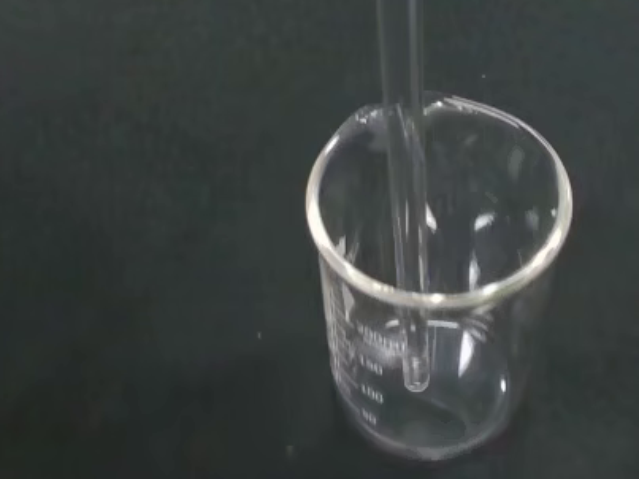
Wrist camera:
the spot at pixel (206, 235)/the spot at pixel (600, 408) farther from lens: The spot at pixel (206, 235).
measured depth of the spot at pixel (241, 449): 311 mm.
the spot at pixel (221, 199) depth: 373 mm.
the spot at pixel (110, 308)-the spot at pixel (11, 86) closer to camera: The spot at pixel (110, 308).
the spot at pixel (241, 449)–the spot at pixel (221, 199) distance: 104 mm.
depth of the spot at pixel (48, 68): 421 mm.
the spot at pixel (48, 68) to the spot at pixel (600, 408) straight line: 267 mm.
